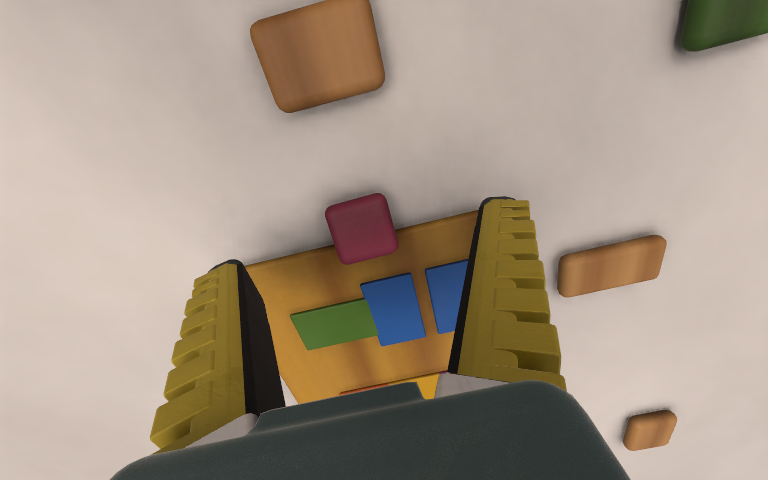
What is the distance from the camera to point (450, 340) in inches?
8.27

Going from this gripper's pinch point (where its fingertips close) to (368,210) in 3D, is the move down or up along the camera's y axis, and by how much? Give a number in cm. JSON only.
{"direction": "up", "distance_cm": 2.2}

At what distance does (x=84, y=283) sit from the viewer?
0.178 metres

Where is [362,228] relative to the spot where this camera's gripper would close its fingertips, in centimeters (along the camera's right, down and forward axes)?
(-0.2, -1.3, 1.6)

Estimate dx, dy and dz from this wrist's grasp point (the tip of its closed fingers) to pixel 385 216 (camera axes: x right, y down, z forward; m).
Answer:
(0.010, -0.019, 0.015)

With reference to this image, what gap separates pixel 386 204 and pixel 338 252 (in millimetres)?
36

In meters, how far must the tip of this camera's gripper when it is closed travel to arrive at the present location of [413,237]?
0.040

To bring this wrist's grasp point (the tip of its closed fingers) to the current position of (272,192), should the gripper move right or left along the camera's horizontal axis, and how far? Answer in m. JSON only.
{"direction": "left", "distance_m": 0.050}

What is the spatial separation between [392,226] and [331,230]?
0.032 metres

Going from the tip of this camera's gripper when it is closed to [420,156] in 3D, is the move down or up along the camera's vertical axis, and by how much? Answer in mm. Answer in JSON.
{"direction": "up", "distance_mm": 50}

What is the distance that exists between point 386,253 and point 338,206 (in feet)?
0.116

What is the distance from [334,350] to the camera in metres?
0.208

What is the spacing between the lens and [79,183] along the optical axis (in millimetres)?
150

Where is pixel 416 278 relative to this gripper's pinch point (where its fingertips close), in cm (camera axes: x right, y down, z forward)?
(2.9, 1.6, 4.3)

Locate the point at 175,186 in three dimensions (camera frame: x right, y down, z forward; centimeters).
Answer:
(-10.7, -2.7, 15.4)

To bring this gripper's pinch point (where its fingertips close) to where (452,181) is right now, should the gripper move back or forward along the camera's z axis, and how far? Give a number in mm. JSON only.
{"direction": "forward", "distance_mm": 21}

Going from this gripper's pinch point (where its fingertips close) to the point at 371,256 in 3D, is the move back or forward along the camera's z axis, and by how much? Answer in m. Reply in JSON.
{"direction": "forward", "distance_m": 0.021}

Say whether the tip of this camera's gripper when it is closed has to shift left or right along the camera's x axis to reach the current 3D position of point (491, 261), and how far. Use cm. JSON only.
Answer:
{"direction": "right", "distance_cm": 4.1}

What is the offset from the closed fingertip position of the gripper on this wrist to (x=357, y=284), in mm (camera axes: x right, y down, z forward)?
(-7, 20, 43)

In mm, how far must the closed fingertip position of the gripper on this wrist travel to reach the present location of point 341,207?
31
